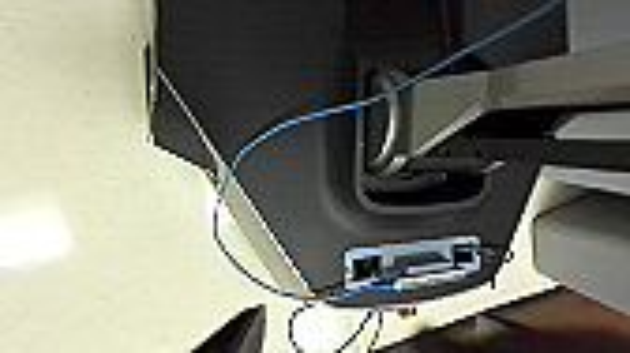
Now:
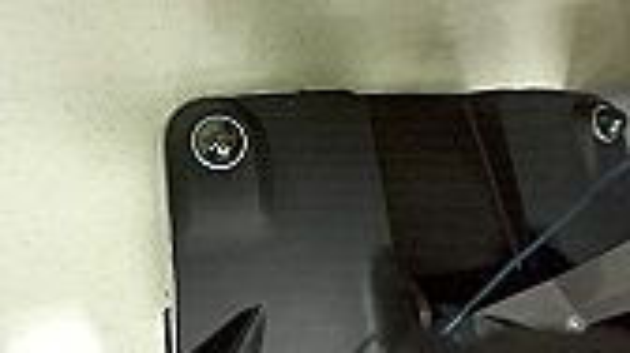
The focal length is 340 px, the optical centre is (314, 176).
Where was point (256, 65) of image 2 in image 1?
out of view
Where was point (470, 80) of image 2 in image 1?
out of view
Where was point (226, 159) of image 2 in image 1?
out of view
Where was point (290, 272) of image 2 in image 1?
[256, 28]
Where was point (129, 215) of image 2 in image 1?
[110, 23]
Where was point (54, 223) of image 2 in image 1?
[36, 17]
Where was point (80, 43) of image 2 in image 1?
out of view
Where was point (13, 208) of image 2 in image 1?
out of view
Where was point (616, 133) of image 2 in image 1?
out of view
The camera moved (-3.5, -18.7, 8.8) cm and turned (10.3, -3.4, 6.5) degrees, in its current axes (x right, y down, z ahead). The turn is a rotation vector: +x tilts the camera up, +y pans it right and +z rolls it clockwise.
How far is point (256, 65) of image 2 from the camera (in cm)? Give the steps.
Match in image 1: out of view, so can't triangulate
Estimated depth: about 66.4 cm
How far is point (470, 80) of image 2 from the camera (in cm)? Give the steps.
Match in image 1: out of view, so can't triangulate
Estimated depth: about 80.3 cm
